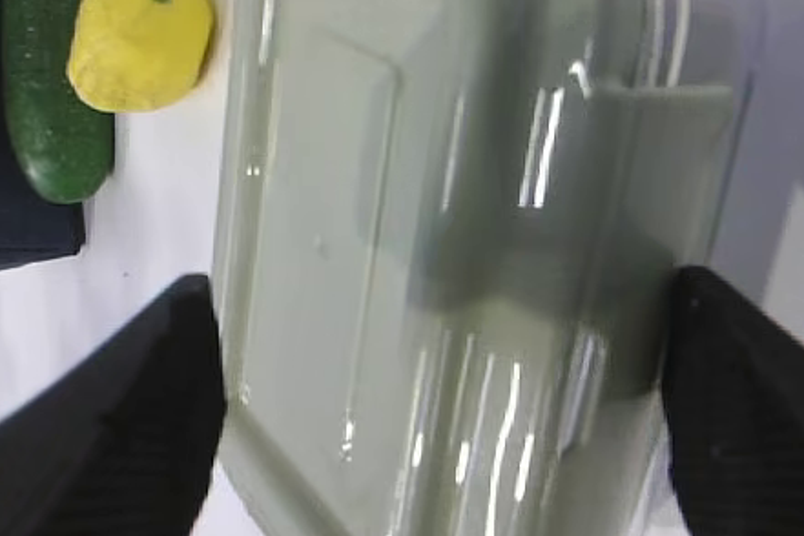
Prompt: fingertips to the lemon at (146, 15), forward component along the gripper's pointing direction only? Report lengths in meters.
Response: 0.190 m forward.

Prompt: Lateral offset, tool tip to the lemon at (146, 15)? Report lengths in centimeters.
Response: About 9.2 cm left, I think.

